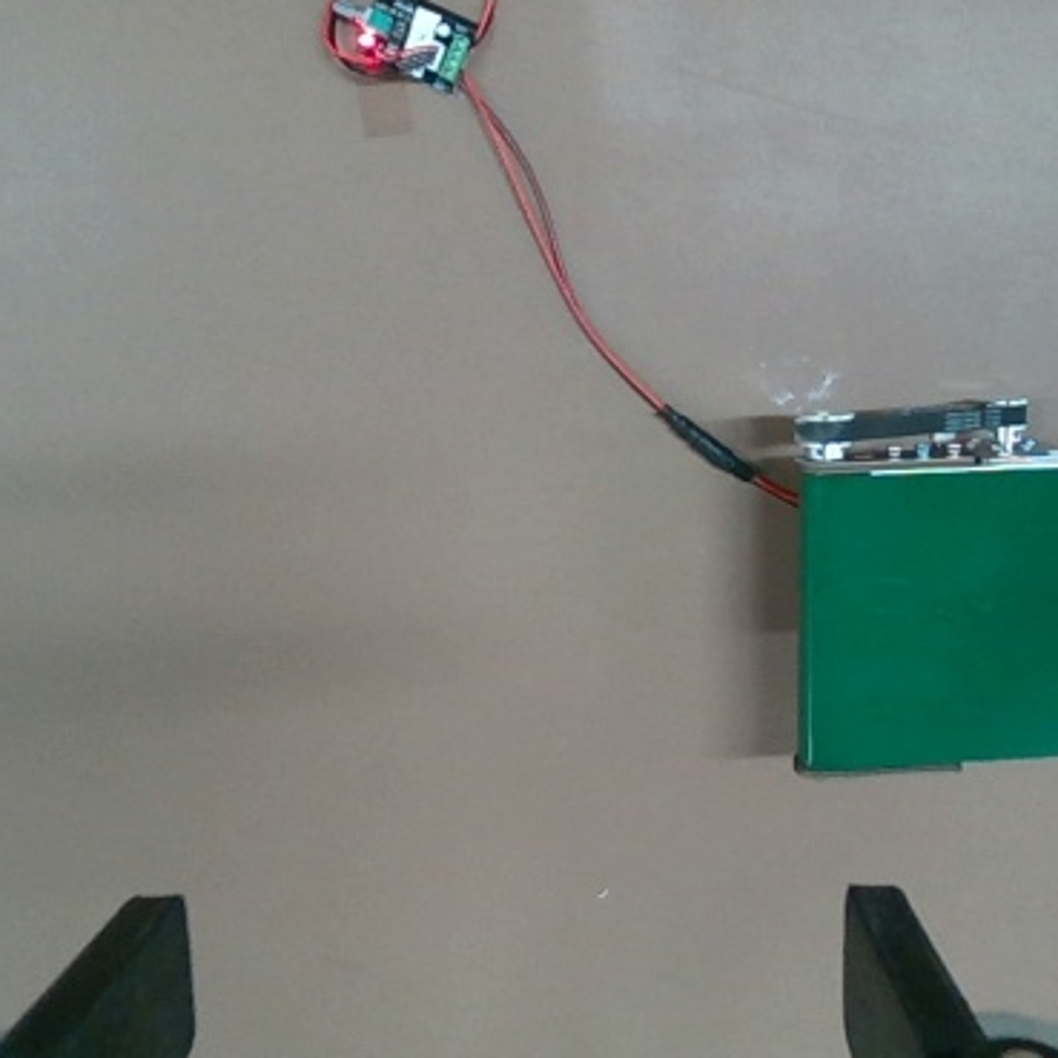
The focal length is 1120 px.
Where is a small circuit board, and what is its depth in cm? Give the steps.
Location: (417, 38)
Edges: (366, 15), (465, 60)
Apparent size = sqrt((465 - 366)^2 + (60 - 15)^2) = 109 px
True size ≈ 5.0 cm
Distance from the camera = focal length * true size / apparent size = 1120 * 5.0 / 109 = 51.4 cm
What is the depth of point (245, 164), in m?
0.536
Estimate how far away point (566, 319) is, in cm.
56.2
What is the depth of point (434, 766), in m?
0.605
